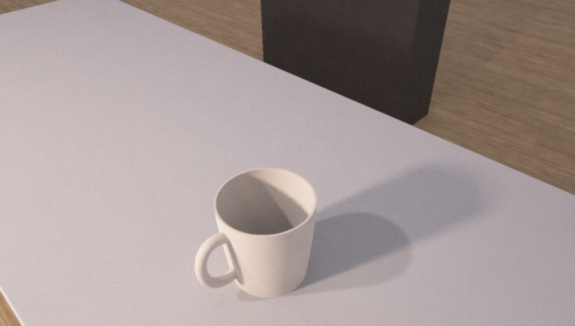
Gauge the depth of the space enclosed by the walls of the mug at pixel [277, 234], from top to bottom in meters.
0.08
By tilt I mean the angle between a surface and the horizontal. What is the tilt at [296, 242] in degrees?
87
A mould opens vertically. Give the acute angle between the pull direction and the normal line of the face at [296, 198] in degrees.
86
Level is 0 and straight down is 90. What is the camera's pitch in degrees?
37
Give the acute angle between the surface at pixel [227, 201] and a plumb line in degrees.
3
